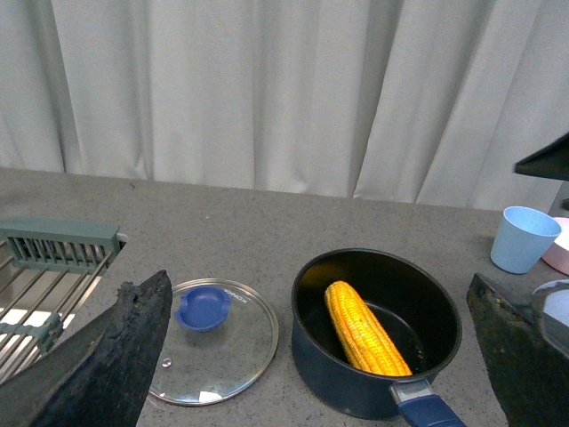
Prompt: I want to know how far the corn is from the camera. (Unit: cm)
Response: About 33.9 cm.

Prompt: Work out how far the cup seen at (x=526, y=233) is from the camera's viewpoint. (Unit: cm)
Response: About 50.2 cm.

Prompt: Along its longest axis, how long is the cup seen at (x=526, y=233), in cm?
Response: About 10.3 cm.

